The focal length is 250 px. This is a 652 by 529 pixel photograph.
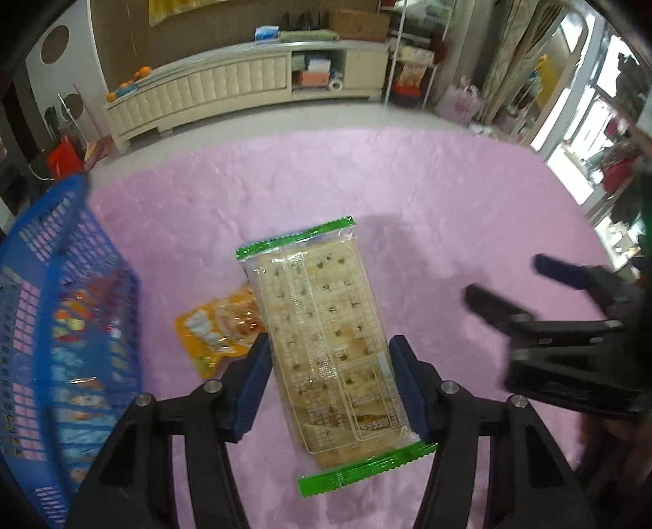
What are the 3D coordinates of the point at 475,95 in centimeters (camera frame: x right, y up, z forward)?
(93.0, 113.9, 108.9)

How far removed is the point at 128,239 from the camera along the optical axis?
23.7 cm

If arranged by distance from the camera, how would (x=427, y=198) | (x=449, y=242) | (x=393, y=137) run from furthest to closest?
(x=393, y=137) → (x=427, y=198) → (x=449, y=242)

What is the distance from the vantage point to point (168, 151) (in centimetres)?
98.4

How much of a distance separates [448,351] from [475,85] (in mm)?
1901

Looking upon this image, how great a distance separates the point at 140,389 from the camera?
15.3 cm

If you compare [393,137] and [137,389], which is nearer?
[137,389]

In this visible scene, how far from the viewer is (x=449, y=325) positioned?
0.705 ft

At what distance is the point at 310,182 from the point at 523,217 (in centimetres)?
33.2

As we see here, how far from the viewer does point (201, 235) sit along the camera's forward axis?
0.244 metres

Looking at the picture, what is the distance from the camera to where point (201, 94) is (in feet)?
3.126

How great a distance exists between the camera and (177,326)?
18.4 centimetres

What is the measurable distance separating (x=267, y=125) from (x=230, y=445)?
4.295ft

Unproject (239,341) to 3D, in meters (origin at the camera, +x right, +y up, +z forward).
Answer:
(-0.074, -0.056, 0.191)

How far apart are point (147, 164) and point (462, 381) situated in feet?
4.770

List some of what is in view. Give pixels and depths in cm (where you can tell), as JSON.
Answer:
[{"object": "pink blanket", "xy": [326, 183], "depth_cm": 29.1}, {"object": "blue plastic basket", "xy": [61, 326]}, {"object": "orange snack pouch", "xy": [216, 330], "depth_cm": 18.9}]

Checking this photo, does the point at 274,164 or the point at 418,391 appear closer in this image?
the point at 418,391

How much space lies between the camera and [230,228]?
25.1 centimetres
